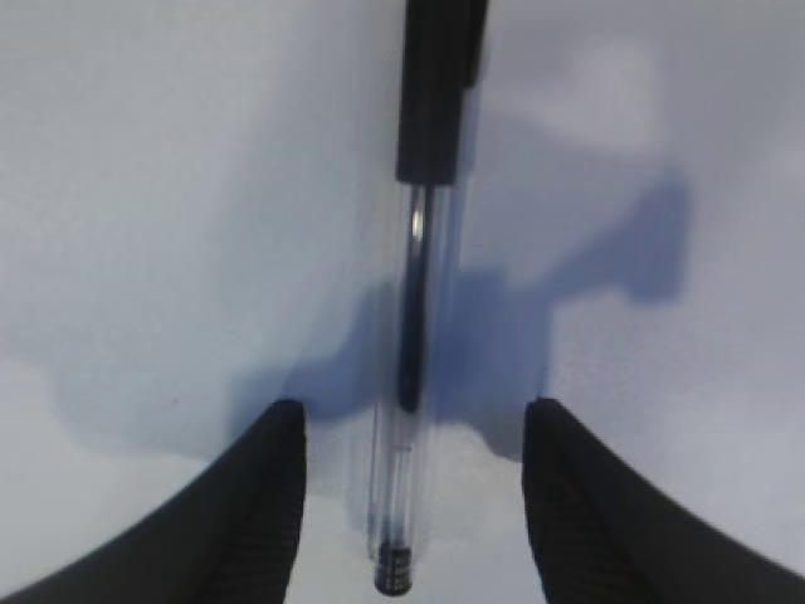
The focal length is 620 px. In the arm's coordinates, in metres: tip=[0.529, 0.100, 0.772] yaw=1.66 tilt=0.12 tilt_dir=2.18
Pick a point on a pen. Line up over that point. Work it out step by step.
Pen: pixel (415, 316)
Going straight down, the gripper lands at: (415, 445)
Gap right in the picture ≈ 0.001 m
Gap up in the picture ≈ 0.028 m
Picture right, in the arm's axes = (cos(yaw), sin(yaw)) = (cos(1.66), sin(1.66)) = (-0.089, 0.996)
Picture up, in the arm's axes = (-sin(yaw), cos(yaw)) = (-0.996, -0.089)
Move = gap right × picture right + gap up × picture up = 0.001 × (-0.089, 0.996) + 0.028 × (-0.996, -0.089) = (-0.028, -0.001) m
Target = tip + move = (0.529, 0.100) + (-0.028, -0.001) = (0.501, 0.099) m
Length of the move = √((-0.028)² + (-0.001)²) = 0.028 m
Lined up before the move (within 0.02 m)? 0.028 ≥ 0.02, so no
